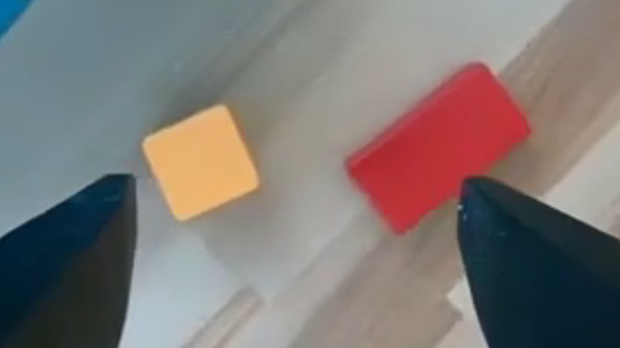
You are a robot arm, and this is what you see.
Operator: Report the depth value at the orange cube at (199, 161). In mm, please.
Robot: roughly 231 millimetres
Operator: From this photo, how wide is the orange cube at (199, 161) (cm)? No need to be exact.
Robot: roughly 3 centimetres
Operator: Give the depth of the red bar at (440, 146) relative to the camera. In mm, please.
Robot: roughly 247 millimetres
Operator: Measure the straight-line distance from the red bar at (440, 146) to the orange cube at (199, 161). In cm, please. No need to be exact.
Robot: roughly 8 centimetres
